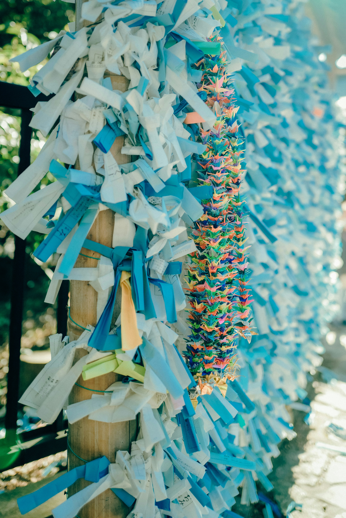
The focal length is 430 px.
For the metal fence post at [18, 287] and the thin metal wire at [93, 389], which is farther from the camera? The metal fence post.
